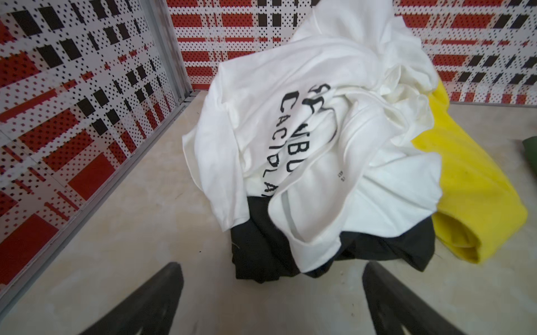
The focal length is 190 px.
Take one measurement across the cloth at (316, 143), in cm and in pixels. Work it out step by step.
Actual size ≈ 27.1 cm
Edge pixels: (211, 204), (436, 74)
Size in pixels = √((436 - 211)² + (204 - 74)²) = 260 px
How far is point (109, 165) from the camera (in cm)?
33.7
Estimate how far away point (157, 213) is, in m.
0.235
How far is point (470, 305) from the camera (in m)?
0.165
